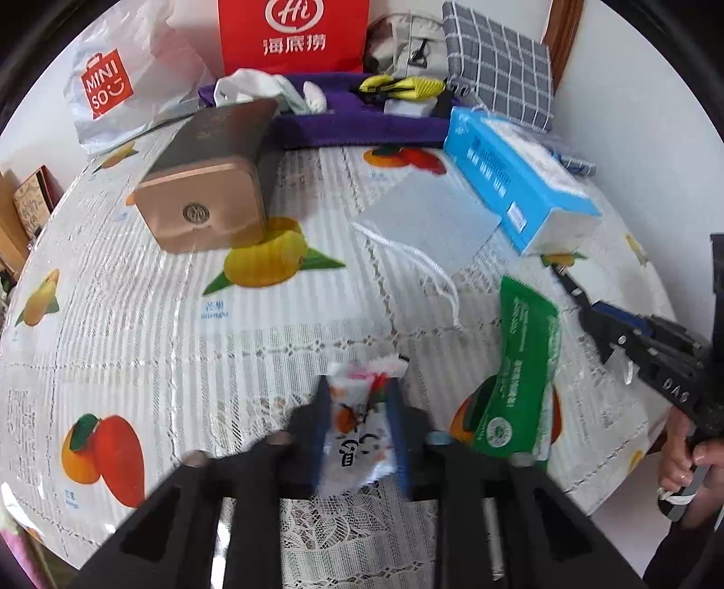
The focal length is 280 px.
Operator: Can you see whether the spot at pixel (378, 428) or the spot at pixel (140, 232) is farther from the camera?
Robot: The spot at pixel (140, 232)
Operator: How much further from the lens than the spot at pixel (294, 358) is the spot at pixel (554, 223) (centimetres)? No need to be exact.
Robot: 2cm
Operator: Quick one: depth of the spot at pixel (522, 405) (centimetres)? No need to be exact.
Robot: 13cm
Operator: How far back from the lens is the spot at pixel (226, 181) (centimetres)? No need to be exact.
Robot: 12cm
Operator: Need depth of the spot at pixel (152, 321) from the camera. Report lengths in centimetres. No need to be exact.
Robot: 14cm
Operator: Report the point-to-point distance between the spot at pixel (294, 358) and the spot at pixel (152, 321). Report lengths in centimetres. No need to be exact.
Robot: 9cm
